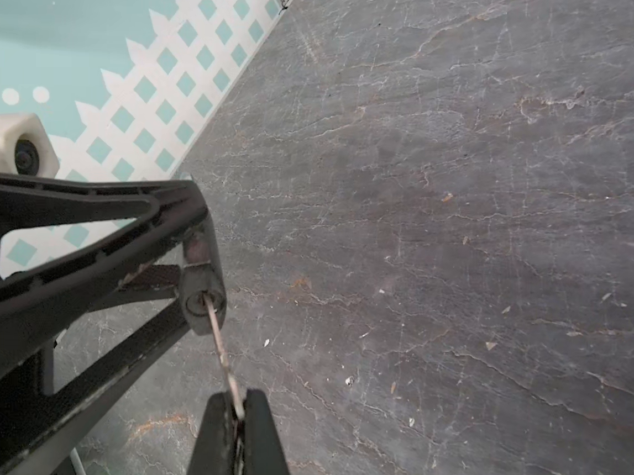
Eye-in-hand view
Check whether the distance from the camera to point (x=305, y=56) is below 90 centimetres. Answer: yes
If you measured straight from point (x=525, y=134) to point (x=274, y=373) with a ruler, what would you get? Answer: approx. 27 centimetres
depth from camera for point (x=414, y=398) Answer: approx. 27 centimetres
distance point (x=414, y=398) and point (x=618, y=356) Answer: approx. 11 centimetres
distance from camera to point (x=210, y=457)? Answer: approx. 7 centimetres
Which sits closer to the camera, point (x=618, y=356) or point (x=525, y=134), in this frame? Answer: point (x=618, y=356)
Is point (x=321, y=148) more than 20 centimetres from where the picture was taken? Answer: yes
